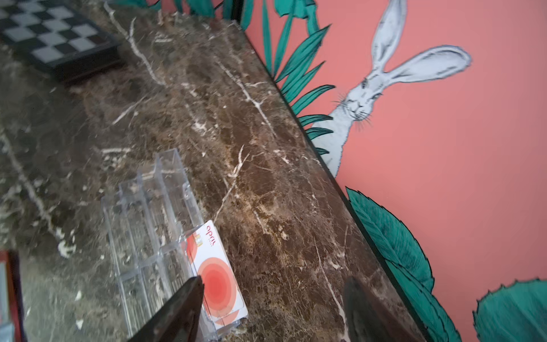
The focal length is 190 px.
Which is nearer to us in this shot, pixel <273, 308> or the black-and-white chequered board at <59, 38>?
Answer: Pixel <273, 308> is the nearer one.
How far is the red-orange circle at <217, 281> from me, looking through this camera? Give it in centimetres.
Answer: Estimated at 19.6 centimetres.
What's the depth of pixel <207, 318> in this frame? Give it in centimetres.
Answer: Close to 19.7 centimetres.
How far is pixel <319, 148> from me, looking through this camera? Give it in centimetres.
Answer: Roughly 50.8 centimetres from the viewpoint.
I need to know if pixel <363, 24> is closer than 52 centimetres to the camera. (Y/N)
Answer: Y
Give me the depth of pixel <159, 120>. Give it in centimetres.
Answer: It's roughly 36.9 centimetres from the lens.
